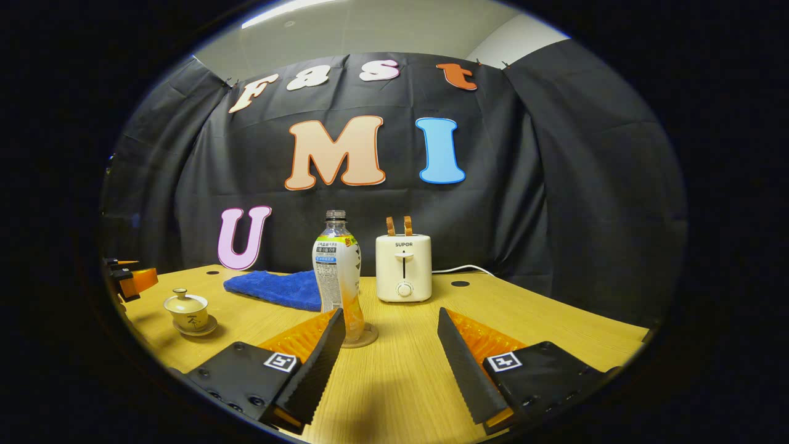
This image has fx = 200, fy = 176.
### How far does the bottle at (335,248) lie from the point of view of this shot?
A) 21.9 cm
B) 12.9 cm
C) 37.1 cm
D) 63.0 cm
A

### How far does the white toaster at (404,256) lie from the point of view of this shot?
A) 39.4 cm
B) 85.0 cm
A

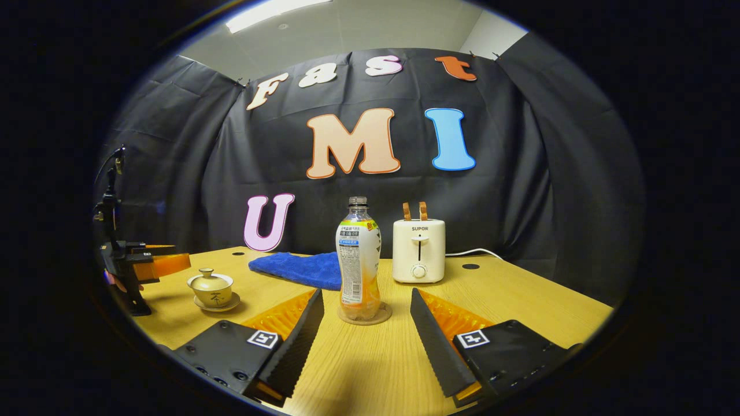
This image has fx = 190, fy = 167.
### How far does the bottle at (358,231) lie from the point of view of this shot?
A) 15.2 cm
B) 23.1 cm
B

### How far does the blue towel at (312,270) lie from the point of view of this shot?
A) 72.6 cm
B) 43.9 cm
B

